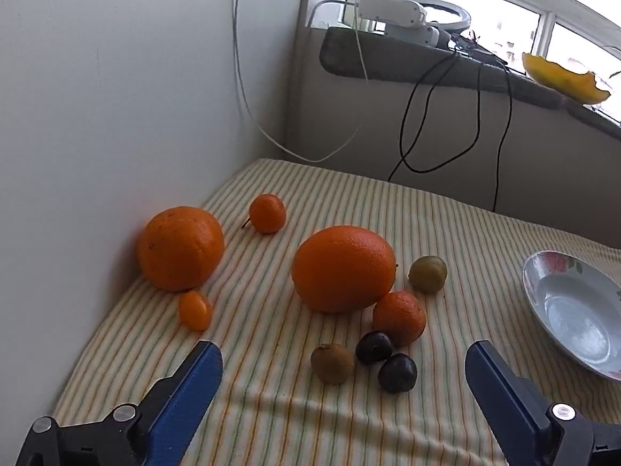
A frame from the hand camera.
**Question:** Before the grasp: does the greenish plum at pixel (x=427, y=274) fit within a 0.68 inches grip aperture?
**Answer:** no

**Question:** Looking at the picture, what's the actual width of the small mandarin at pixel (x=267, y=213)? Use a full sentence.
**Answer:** The small mandarin at pixel (x=267, y=213) is roughly 1.4 inches across.

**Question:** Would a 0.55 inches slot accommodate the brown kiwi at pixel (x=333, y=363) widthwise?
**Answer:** no

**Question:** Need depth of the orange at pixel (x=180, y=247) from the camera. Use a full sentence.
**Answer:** The z-distance from the camera to the orange at pixel (x=180, y=247) is 8.4 inches.

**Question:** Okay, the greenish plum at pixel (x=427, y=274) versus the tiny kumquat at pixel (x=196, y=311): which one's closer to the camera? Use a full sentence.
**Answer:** Measured from the camera, the closer of the greenish plum at pixel (x=427, y=274) and the tiny kumquat at pixel (x=196, y=311) is the tiny kumquat.

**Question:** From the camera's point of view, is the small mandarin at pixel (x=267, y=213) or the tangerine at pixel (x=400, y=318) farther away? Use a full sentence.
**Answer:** Seen from the camera, of the tangerine at pixel (x=400, y=318) and the small mandarin at pixel (x=267, y=213) the further one is the small mandarin.

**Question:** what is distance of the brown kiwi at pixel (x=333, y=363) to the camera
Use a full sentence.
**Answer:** The distance between the camera and the brown kiwi at pixel (x=333, y=363) comes out to 7.4 inches.

